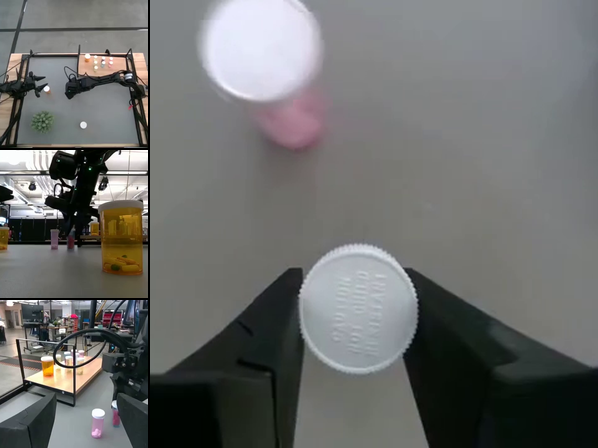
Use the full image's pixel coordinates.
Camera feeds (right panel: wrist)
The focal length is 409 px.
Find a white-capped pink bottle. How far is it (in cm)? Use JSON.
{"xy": [358, 309], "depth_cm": 8.7}
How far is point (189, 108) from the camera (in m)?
0.15
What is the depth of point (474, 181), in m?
0.15
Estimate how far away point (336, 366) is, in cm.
8.6
